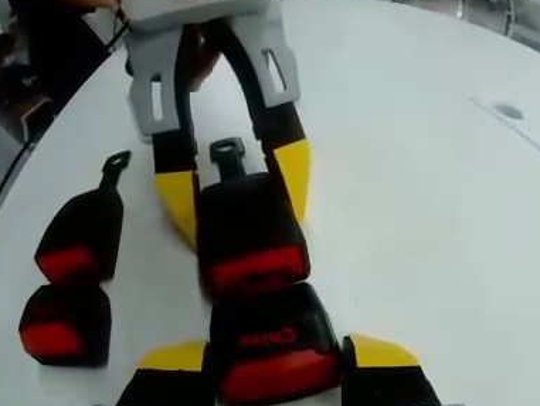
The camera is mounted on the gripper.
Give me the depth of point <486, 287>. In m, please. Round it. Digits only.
0.13
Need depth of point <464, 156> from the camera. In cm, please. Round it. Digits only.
21
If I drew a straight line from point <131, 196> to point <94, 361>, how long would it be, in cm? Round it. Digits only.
14
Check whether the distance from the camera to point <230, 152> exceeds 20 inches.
No
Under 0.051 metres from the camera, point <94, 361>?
No
